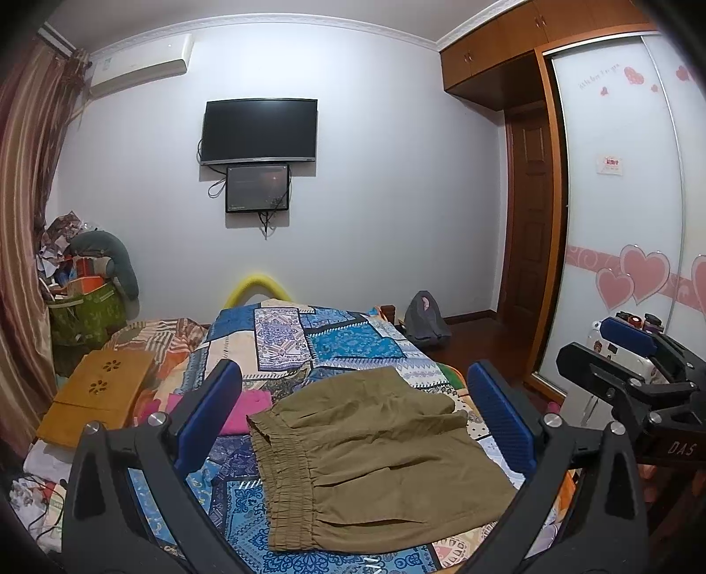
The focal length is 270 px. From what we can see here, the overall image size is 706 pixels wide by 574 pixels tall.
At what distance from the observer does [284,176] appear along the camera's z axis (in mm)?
1527

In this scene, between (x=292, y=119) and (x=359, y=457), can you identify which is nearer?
(x=359, y=457)

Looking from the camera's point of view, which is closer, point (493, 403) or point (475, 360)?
point (493, 403)

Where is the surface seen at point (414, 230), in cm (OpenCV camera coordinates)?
(45.6, -40.9, 198.0)

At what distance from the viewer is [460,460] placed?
359 mm

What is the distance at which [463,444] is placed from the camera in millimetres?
420

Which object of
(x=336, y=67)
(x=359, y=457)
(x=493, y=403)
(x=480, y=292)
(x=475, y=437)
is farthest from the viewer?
(x=480, y=292)

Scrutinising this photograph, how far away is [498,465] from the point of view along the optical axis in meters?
0.358

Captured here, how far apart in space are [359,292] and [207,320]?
1.104 metres

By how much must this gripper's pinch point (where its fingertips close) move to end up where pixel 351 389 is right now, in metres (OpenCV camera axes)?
(-0.006, 0.196, 0.436)

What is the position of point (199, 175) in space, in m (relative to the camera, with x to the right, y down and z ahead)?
(-0.979, -0.693, 1.415)

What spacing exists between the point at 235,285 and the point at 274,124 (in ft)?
3.512

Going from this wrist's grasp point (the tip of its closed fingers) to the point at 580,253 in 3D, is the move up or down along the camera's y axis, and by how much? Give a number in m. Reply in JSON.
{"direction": "up", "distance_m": 0.191}

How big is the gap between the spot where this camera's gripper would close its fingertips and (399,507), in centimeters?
25.9

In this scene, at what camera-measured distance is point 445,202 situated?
78.96 inches

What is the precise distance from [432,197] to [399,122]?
0.630 metres

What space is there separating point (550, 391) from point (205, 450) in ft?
5.514

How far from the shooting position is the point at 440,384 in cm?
64.4

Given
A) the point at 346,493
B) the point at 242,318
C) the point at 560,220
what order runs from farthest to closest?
the point at 560,220
the point at 242,318
the point at 346,493

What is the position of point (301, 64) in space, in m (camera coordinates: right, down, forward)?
(-0.366, -1.525, 1.397)

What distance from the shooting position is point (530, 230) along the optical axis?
1.911 metres

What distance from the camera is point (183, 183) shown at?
1.390 meters

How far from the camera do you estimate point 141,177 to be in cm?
126.8

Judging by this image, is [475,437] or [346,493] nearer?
[346,493]

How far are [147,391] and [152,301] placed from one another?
3.738ft

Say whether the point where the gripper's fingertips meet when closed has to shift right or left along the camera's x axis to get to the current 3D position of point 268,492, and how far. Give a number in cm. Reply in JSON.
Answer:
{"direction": "left", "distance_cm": 12.0}

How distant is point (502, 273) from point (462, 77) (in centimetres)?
177.1
